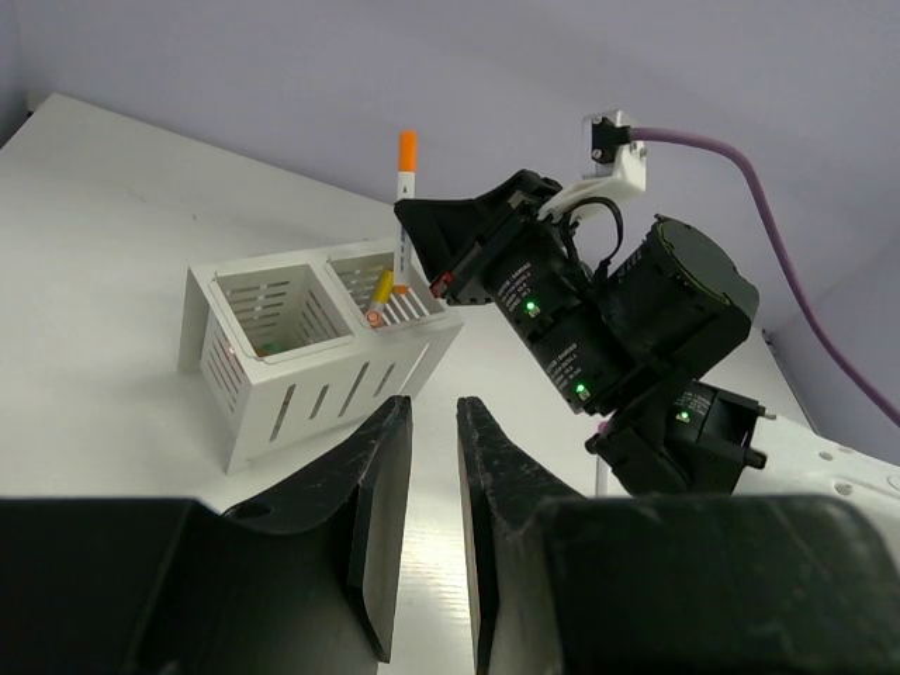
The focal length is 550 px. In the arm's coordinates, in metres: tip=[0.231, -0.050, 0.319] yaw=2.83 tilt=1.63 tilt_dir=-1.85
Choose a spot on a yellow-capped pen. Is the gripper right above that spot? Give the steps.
Yellow-capped pen: pixel (381, 288)
Going straight down, the gripper lands at: (256, 665)
Gap right in the picture ~ 0.029 m
Gap up in the picture ~ 0.287 m
Picture right, in the arm's axes = (cos(yaw), sin(yaw)) = (cos(2.83), sin(2.83)) = (-0.952, 0.307)
Picture up, in the arm's axes = (-sin(yaw), cos(yaw)) = (-0.307, -0.952)
Move = gap right * picture right + gap up * picture up = 0.029 * (-0.952, 0.307) + 0.287 * (-0.307, -0.952) = (-0.116, -0.264) m
Goal = tip + move = (0.231, -0.050) + (-0.116, -0.264) = (0.115, -0.314) m
Distance to move = sqrt((-0.116)**2 + (-0.264)**2) = 0.288 m
Lined up (within 0.02 m)? 0.288 >= 0.02, so no
